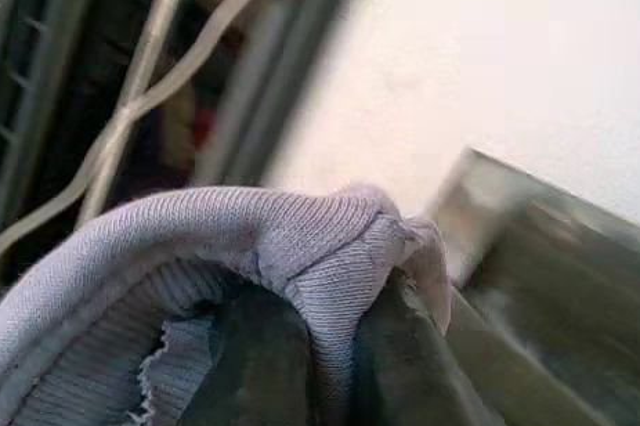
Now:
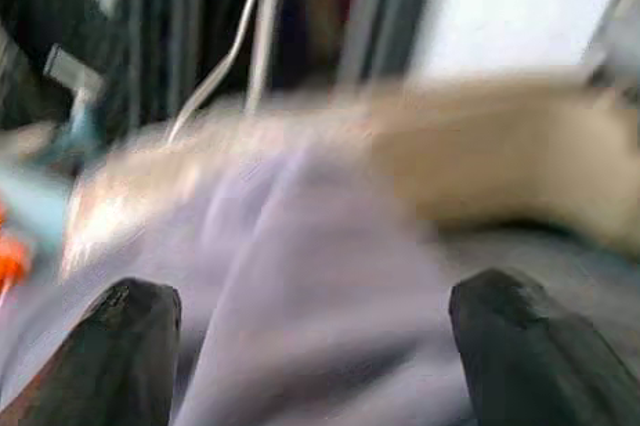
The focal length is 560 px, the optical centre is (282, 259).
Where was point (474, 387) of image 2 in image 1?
on the gripper
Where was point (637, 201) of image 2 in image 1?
hidden
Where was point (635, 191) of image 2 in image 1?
hidden
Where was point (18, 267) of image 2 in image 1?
out of view
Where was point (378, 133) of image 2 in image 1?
hidden
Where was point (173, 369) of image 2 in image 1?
on the gripper
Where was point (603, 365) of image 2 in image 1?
on the gripper
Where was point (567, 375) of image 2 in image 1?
on the gripper
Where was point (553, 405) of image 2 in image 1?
on the gripper
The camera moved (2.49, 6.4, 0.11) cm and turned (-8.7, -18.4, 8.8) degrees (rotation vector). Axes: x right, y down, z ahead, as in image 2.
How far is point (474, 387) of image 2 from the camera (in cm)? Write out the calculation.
Same point in image 1: it moves with the camera, so can't triangulate
Depth ≈ 9.5 cm
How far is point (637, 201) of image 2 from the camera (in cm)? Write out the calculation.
Same point in image 1: hidden, so can't triangulate
Depth ≈ 33.1 cm
